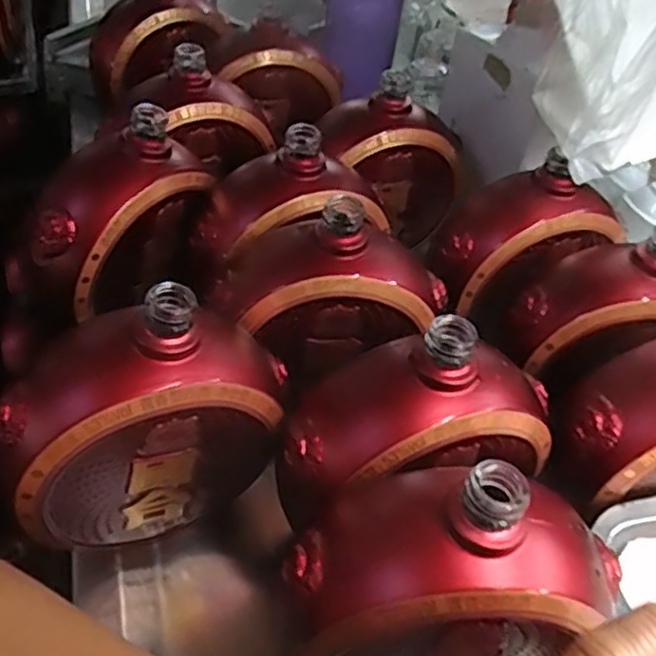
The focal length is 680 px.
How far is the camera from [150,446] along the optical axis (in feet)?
1.004

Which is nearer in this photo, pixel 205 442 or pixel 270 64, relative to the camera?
pixel 205 442

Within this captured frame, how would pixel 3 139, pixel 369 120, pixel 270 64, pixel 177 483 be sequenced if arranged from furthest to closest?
pixel 3 139, pixel 270 64, pixel 369 120, pixel 177 483

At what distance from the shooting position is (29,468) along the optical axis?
0.937 feet

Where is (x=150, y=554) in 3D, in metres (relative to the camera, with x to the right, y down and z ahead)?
(-0.097, 0.124, 0.376)

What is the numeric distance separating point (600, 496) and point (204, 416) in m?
0.205

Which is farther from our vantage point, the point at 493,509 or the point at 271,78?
the point at 271,78

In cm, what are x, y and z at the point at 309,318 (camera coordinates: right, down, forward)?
(-1.1, -0.5, 37.6)

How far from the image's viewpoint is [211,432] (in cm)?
31.8

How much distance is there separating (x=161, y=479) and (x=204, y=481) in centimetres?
2.6

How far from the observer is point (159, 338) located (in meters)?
0.290

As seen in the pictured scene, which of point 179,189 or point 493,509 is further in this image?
point 179,189

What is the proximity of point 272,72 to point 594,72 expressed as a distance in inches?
11.06

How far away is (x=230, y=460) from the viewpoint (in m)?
0.344

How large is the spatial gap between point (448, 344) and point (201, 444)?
0.407 feet

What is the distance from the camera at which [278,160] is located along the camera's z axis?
42.3cm

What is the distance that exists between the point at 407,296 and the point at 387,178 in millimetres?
163

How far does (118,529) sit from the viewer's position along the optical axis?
0.346 meters

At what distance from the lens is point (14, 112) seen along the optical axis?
0.928 m

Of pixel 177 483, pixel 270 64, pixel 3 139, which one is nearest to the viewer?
pixel 177 483

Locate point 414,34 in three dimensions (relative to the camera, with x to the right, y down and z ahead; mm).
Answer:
(99, -335, 775)

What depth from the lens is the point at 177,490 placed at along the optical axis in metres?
0.341

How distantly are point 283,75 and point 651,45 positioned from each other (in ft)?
1.020
